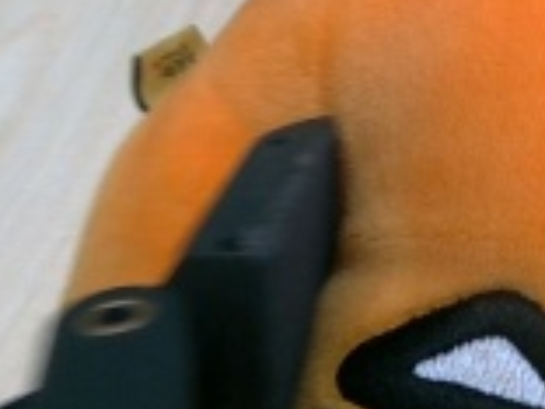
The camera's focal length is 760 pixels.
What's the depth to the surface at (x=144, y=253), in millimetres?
94 millimetres.

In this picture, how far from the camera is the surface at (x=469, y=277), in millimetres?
84 millimetres.

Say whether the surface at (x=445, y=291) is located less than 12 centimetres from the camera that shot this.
Yes.

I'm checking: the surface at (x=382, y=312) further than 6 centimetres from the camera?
Yes.

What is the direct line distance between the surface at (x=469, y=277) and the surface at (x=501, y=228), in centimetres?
0.7 centimetres.

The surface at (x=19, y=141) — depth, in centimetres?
19.8 centimetres.

